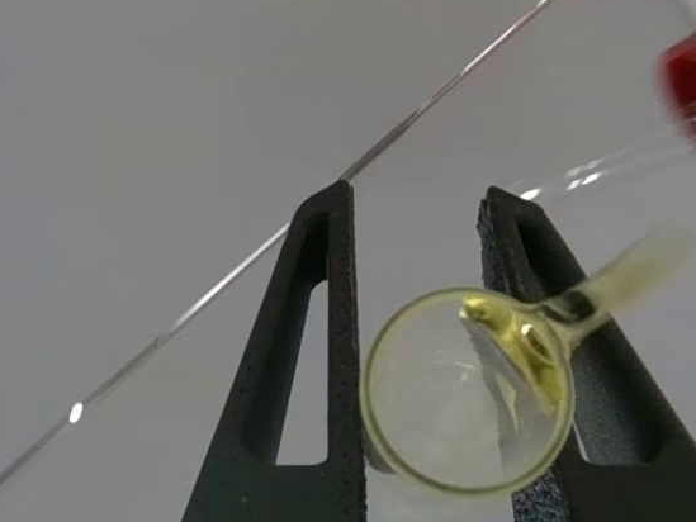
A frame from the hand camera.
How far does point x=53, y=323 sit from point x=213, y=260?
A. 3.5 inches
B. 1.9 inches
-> A
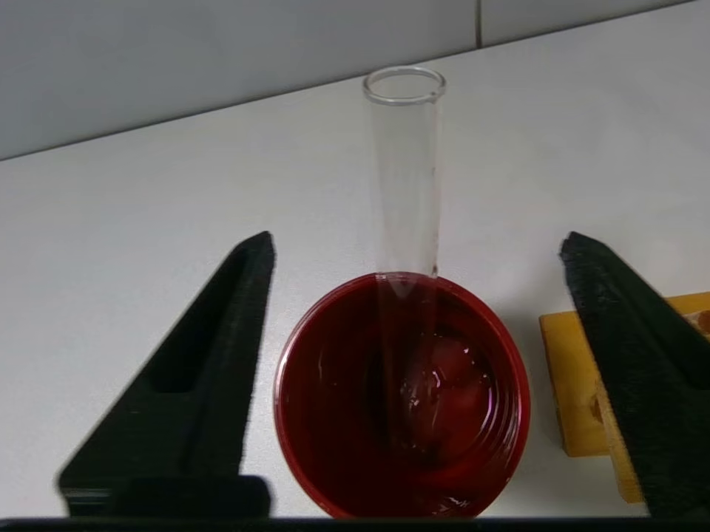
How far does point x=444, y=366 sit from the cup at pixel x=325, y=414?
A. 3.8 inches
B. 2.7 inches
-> B
